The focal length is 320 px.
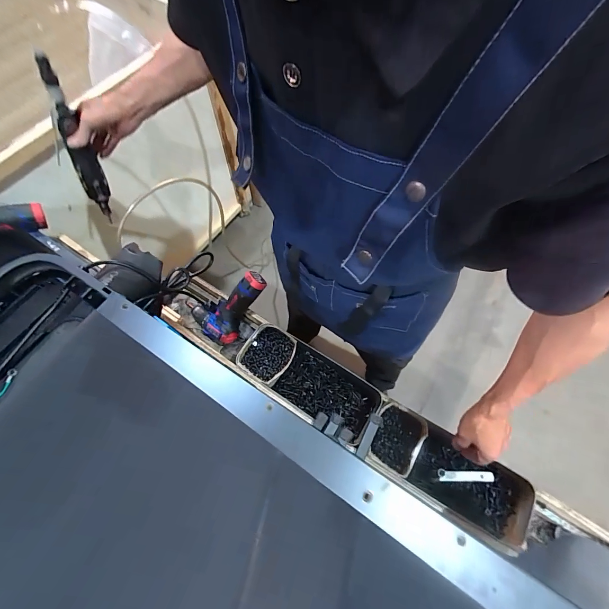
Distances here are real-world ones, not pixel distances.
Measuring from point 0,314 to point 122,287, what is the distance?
177mm

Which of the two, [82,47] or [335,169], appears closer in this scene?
[335,169]

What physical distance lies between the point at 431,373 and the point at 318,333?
0.520 metres

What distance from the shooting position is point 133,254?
0.574 metres

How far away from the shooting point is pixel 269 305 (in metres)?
1.480

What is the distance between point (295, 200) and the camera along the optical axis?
1.179ft

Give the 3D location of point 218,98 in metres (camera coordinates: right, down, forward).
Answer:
(-0.300, -0.718, 1.129)

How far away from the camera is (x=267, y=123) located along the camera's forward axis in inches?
11.56

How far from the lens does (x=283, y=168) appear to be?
330mm

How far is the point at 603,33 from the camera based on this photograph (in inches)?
5.49

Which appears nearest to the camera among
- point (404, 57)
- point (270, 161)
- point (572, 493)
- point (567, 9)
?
point (567, 9)

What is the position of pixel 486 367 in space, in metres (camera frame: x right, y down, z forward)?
(0.788, 0.271, 1.397)

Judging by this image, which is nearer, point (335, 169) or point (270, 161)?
point (335, 169)

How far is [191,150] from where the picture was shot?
1.223 meters

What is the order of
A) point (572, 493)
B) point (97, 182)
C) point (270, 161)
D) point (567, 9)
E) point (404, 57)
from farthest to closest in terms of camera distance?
point (572, 493) > point (97, 182) > point (270, 161) > point (404, 57) > point (567, 9)

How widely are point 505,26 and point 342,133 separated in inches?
4.30

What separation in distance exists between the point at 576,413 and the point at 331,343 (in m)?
1.081

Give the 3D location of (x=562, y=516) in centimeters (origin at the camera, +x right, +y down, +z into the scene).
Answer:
(51.7, 42.5, 64.8)

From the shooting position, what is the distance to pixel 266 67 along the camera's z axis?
10.03 inches

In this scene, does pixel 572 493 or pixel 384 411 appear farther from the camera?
pixel 572 493

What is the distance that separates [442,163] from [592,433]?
65.54 inches

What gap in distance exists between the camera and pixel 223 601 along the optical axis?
418mm

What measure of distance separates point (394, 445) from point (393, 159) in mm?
608
